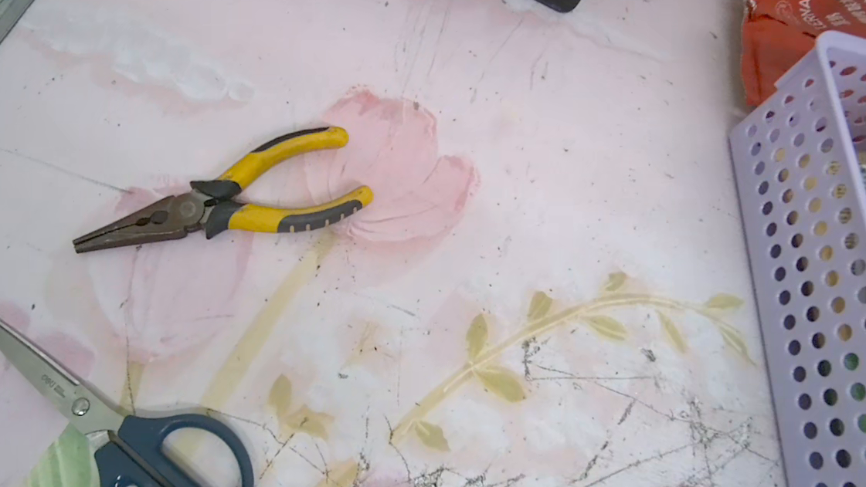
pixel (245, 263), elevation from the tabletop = 0.000 meters
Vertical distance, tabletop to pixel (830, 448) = 0.034 meters
